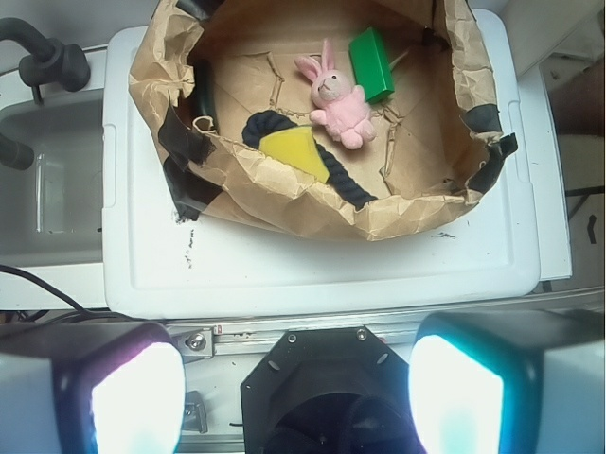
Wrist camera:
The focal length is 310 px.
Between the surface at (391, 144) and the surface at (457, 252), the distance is 4.7 inches.
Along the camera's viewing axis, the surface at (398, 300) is 11.2 inches out.
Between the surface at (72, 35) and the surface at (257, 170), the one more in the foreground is the surface at (257, 170).
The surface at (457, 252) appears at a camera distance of 11.3 inches.
